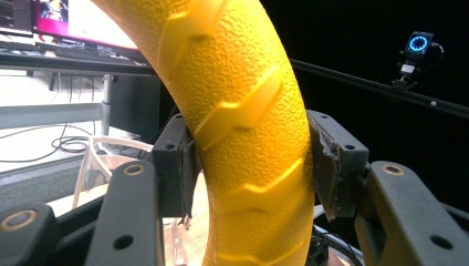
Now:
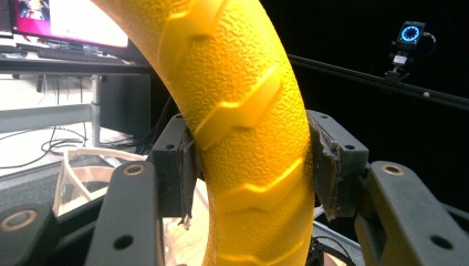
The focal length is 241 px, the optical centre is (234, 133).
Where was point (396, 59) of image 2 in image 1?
[404, 68]
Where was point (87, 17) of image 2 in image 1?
[103, 19]
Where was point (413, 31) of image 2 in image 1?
[421, 41]
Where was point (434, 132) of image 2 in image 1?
[440, 141]
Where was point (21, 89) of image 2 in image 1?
[34, 86]
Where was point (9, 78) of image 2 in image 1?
[22, 74]
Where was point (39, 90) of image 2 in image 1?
[51, 88]
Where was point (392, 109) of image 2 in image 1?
[398, 117]
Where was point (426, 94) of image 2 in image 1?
[433, 103]
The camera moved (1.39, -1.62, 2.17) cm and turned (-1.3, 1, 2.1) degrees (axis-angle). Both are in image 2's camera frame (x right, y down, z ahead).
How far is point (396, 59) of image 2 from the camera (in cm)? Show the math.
Same point in image 1: (404, 68)
Lens distortion: small
Corrected for the turn = (404, 68) rotated by (1.3, -1, -2.1) degrees = (396, 57)
Disparity in y = 57 - 59 = -2 px, too small to triangulate
Depth ~ 96.9 cm
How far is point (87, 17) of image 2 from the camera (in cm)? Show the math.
Same point in image 1: (103, 19)
Lens distortion: small
Corrected for the turn = (103, 19) rotated by (1.3, -1, -2.1) degrees = (92, 16)
Disparity in x = 92 - 87 = 5 px, too small to triangulate
Depth ~ 155.6 cm
